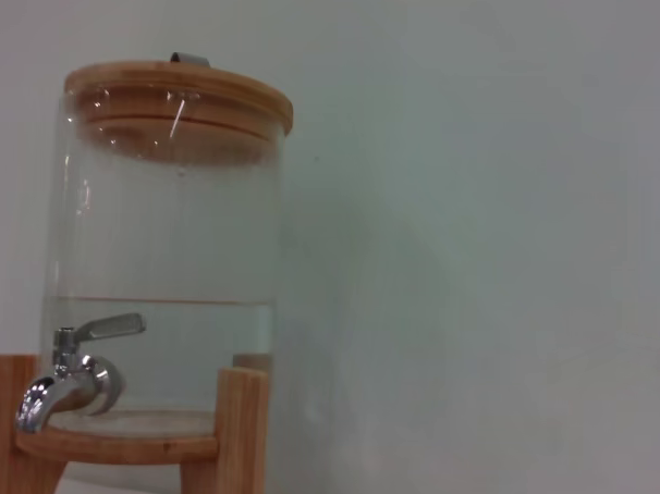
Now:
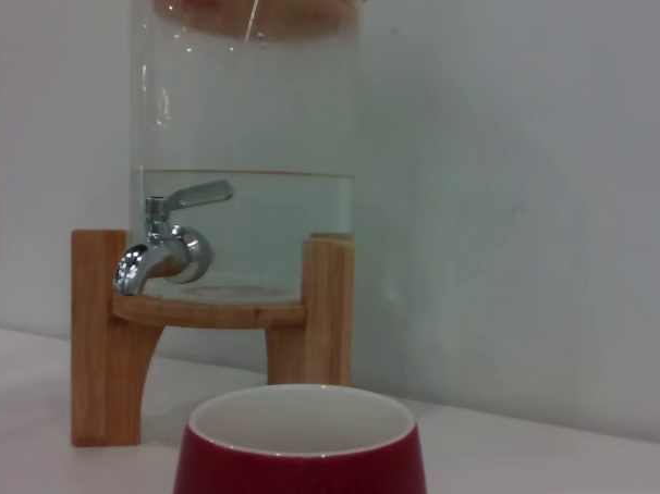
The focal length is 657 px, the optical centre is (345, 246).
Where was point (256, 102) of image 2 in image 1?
[176, 231]
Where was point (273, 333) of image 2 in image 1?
[186, 466]
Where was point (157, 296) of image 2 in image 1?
[63, 428]
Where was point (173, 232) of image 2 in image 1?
[83, 362]
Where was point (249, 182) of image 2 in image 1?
[166, 309]
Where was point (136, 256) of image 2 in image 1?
[42, 389]
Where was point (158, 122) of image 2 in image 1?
[74, 248]
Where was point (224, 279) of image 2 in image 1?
[135, 409]
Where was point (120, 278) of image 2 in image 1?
[23, 412]
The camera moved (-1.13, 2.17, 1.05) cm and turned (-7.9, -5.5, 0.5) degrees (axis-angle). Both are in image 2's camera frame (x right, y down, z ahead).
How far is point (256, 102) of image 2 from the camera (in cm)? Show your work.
Match in image 1: (176, 231)
Lens distortion: small
Corrected for the turn = (176, 231) rotated by (7.9, 5.5, -0.5) degrees = (240, 142)
Disparity in y = 142 - 102 = 40 px
Pixels from centre = 142 - 246 = -104 px
Depth = (focal length * move down - pixels from centre * move ahead) / disparity = (657 * 2.17 - (-104) * 1.05) / 40 = (1425.69 - (-109.2)) / 40 = 1534.89 / 40 = 38.4 cm
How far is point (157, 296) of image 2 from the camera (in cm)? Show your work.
Match in image 1: (63, 428)
Lens distortion: small
Corrected for the turn = (63, 428) rotated by (7.9, 5.5, -0.5) degrees = (143, 331)
Disparity in y = 331 - 296 = 35 px
Pixels from centre = 331 - 246 = 85 px
Depth = (focal length * move down - pixels from centre * move ahead) / disparity = (657 * 2.17 - 85 * 1.05) / 35 = (1425.69 - 89.25) / 35 = 1336.44 / 35 = 38.2 cm
